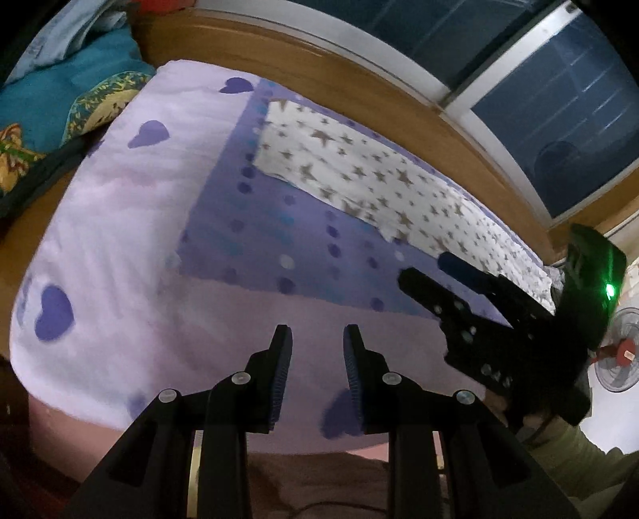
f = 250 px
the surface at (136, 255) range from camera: 13.5 cm
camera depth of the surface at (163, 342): 12.6 cm
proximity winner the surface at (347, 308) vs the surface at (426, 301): The surface at (426, 301)
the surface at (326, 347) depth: 17.3 cm
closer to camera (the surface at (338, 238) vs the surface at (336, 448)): The surface at (336, 448)
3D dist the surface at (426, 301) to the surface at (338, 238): 10.3 cm
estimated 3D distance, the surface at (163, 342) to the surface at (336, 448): 14.3 cm
